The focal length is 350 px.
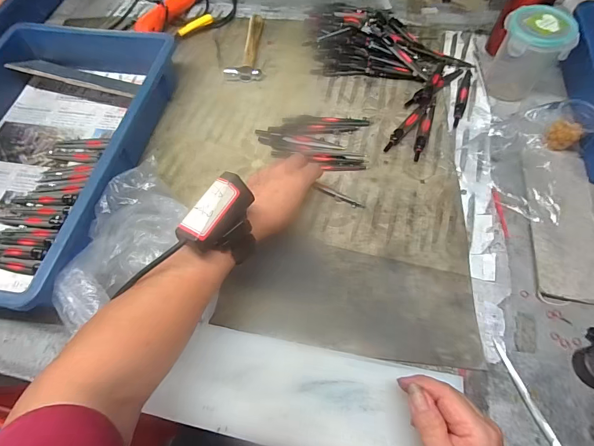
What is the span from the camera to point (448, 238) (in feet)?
1.441

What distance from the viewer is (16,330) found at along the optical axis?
386 mm

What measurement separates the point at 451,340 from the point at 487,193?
0.648ft

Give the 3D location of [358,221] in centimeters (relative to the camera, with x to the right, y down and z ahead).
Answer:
(7.6, -0.3, 45.2)

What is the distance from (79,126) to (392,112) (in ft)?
1.604

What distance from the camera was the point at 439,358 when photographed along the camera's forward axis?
37.4cm

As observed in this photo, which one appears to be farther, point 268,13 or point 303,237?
point 268,13

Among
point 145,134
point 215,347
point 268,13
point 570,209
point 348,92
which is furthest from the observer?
point 268,13

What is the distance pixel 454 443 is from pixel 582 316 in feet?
0.736

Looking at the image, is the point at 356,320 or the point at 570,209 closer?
the point at 356,320

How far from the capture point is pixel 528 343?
0.384m

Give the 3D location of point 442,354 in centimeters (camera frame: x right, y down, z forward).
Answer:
(14.7, 13.4, 37.6)

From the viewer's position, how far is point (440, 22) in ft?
2.086

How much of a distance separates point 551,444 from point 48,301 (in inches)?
19.41

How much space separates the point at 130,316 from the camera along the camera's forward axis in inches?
9.85

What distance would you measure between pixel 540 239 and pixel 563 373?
142 mm

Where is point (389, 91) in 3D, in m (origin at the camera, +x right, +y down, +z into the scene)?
(0.145, -0.210, 0.563)

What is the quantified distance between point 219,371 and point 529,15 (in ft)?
1.900

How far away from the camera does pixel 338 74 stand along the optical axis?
571 mm

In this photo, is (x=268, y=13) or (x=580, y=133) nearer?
(x=580, y=133)

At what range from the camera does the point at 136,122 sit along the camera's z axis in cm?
45.2

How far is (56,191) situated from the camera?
454 mm

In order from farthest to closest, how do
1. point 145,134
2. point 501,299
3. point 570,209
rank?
point 145,134 > point 570,209 > point 501,299
